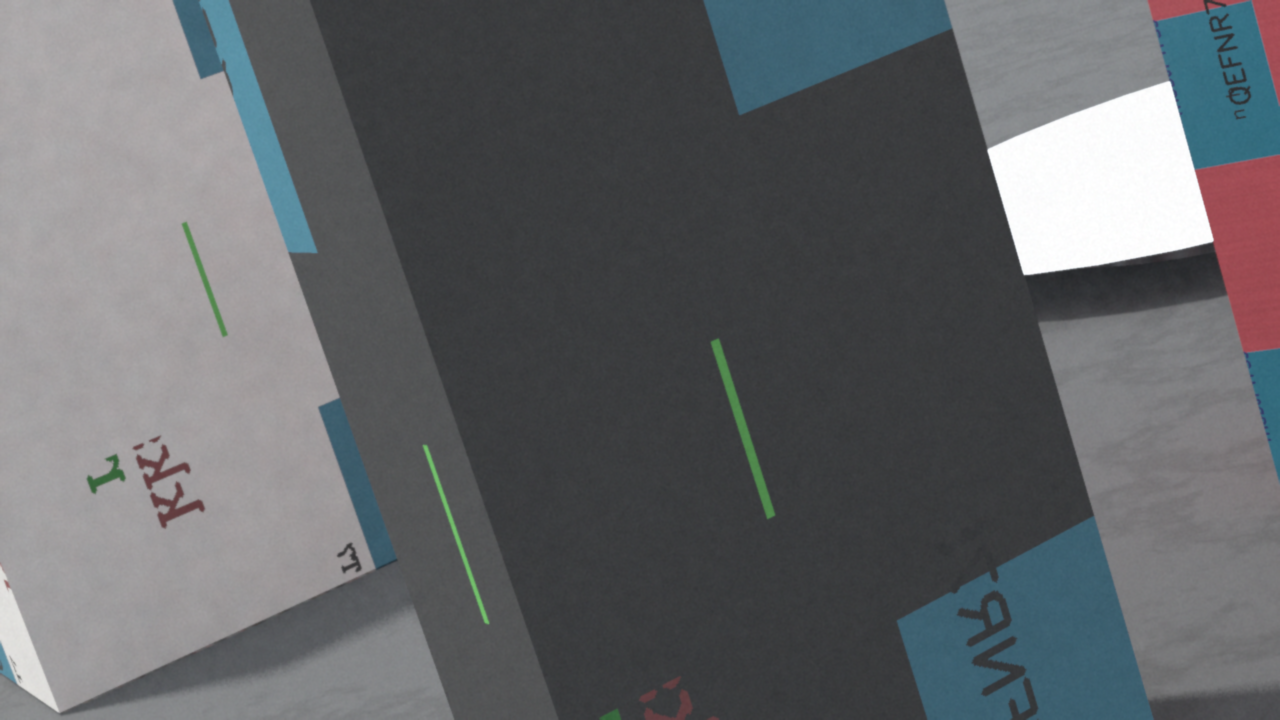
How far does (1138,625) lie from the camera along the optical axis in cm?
46.9

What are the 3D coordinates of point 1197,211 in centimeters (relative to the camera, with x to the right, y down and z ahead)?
(16.0, -4.3, 74.2)

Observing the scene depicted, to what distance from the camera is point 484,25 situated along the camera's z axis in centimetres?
35.0

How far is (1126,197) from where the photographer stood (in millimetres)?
788

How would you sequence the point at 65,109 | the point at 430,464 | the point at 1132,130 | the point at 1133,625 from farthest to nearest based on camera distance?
1. the point at 1132,130
2. the point at 65,109
3. the point at 1133,625
4. the point at 430,464

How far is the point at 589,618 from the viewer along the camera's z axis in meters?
0.36

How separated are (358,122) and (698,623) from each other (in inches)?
3.45

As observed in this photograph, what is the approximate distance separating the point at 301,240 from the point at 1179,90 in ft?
0.61

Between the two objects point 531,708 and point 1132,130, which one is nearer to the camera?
point 531,708

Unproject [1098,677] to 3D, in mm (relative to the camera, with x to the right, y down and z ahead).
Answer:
(72, 50, 406)

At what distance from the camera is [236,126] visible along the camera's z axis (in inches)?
25.23

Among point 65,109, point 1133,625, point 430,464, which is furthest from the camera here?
point 65,109

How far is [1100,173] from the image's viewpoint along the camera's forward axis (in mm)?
831

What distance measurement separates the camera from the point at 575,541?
36.0 centimetres

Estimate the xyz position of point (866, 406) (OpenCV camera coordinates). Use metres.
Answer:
(0.033, 0.007, 0.383)

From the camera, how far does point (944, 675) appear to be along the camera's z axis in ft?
1.29

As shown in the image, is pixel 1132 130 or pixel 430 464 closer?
pixel 430 464

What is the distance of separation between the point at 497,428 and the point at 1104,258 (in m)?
0.36

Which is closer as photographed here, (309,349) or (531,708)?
(531,708)

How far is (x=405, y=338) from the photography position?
0.35m

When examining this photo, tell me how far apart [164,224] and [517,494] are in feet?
0.98

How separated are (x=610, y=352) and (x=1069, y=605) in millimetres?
91

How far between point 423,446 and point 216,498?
0.29 meters
